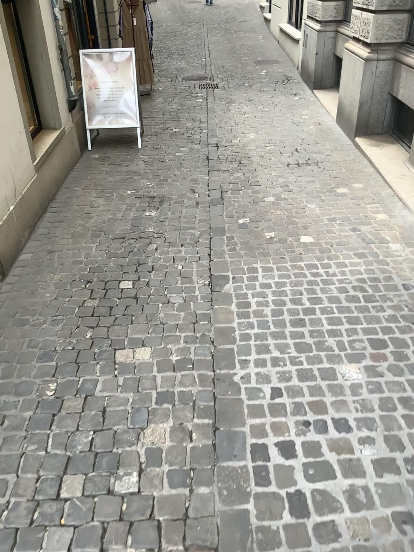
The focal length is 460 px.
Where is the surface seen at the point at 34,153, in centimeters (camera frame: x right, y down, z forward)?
(-148, -101, 397)

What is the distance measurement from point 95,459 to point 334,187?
136 inches

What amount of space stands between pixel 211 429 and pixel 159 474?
0.99 feet

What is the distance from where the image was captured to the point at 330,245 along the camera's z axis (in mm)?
3365

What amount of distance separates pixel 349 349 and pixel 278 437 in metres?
0.69

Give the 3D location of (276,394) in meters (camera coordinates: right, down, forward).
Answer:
(0.33, 0.58, 2.15)

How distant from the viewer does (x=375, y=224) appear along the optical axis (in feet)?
12.0

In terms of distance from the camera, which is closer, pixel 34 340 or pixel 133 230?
pixel 34 340

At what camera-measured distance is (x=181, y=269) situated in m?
3.16

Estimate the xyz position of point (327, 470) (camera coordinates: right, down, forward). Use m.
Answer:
(0.47, 0.78, 1.79)

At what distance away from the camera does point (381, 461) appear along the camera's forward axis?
181 cm

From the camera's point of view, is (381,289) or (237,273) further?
(237,273)

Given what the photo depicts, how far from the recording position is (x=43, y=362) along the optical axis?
93.0 inches

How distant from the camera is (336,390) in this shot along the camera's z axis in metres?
2.14

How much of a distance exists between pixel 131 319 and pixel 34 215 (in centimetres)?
170

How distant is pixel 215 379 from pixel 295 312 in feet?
2.32

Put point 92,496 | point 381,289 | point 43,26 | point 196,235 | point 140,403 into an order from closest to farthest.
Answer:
point 92,496 < point 140,403 < point 381,289 < point 196,235 < point 43,26

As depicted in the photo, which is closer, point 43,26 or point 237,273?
point 237,273

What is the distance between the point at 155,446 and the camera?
1.92 metres

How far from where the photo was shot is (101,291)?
2.94 metres

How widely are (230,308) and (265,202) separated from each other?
5.39ft

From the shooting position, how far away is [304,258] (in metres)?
3.22

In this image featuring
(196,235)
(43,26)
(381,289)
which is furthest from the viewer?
(43,26)
